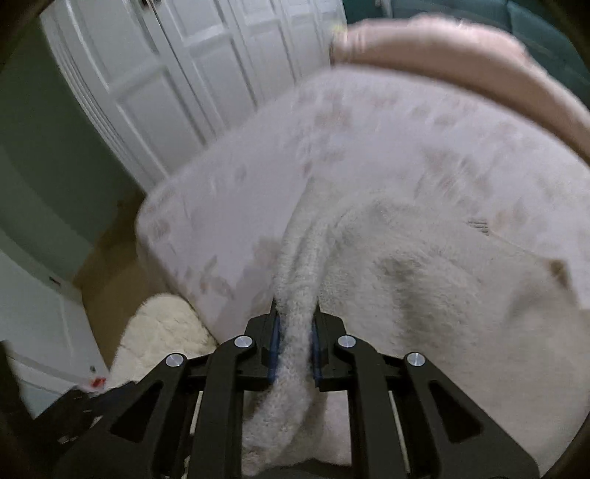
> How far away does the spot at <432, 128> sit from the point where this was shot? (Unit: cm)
34.0
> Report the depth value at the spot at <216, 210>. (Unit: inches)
12.0
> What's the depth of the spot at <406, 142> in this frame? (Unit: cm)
32.8
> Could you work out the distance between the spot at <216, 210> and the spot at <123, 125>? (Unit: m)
0.855
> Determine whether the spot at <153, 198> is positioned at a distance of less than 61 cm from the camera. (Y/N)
Y
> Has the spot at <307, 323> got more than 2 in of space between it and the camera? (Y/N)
Y
